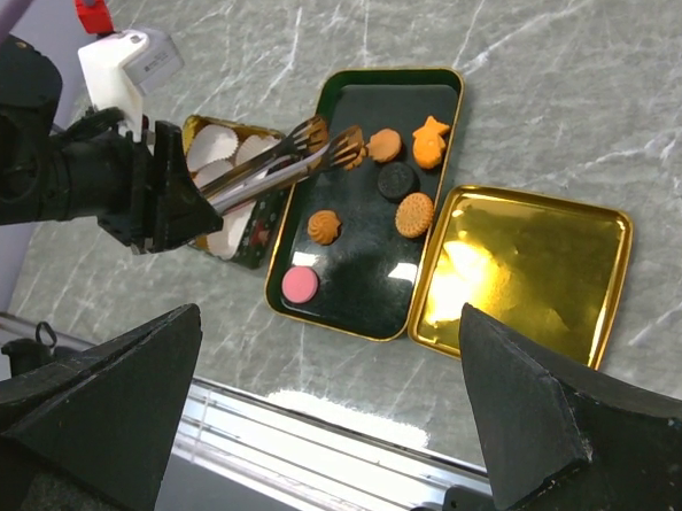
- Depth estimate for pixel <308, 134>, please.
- about 47.3 centimetres
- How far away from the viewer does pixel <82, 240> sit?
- about 73.9 centimetres
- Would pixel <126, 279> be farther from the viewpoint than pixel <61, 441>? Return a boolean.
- true
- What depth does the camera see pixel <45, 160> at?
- about 27.1 centimetres
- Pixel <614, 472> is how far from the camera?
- about 6.2 centimetres
